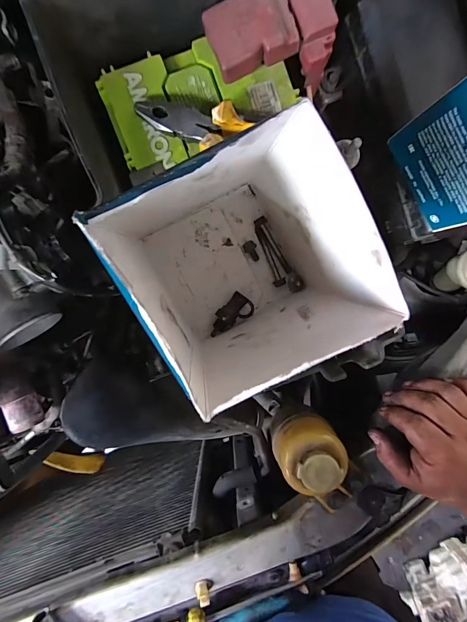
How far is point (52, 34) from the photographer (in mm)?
257

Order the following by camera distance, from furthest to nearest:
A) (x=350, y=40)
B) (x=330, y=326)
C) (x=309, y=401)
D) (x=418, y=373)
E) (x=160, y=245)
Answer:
1. (x=309, y=401)
2. (x=418, y=373)
3. (x=350, y=40)
4. (x=160, y=245)
5. (x=330, y=326)

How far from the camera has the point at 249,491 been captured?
47.6cm

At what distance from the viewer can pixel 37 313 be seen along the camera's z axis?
32.9 cm

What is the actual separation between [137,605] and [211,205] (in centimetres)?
43.8

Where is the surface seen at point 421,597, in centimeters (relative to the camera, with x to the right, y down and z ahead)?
(77.7, 118.7, 139.4)

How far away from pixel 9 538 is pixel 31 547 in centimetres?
10.3

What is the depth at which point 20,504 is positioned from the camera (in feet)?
2.459

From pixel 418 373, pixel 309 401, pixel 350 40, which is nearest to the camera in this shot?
pixel 350 40

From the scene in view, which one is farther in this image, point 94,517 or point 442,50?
point 94,517

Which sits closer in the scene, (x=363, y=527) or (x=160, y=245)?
(x=160, y=245)

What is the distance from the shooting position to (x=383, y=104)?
328mm

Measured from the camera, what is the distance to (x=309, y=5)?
0.879 feet

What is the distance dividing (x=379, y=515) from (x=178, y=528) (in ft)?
0.819

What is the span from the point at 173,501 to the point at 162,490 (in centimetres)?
5.4

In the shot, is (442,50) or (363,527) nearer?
(442,50)

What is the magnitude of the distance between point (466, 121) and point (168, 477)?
62.0 cm

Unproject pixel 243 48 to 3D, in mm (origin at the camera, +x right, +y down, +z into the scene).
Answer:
(8, -208, 271)

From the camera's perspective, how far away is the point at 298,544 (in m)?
0.384

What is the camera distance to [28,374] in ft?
1.308

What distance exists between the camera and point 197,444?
0.720m

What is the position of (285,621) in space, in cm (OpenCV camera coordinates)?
(6.0, 36.1, 39.0)

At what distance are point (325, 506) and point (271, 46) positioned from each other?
1.471 ft
